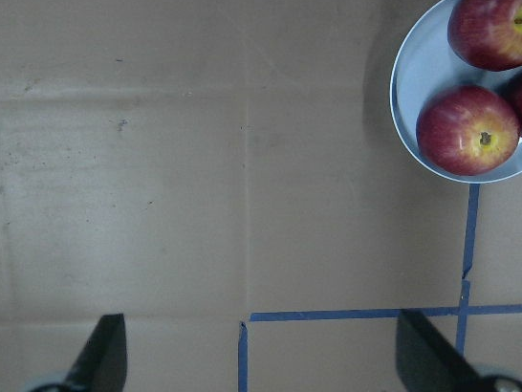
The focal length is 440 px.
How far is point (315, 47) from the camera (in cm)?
42.5
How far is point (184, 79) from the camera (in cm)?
42.8
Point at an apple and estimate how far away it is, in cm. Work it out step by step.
Position in the image: (468, 126)
Edge pixels: (448, 170), (488, 90)
Size in the image = sqrt((488 - 448)**2 + (170 - 90)**2) = 89 px
Actual size ~ 7.6 cm
Depth = focal length * actual size / size in the image = 440 * 7.6 / 89 = 37.6 cm
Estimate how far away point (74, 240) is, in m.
0.455
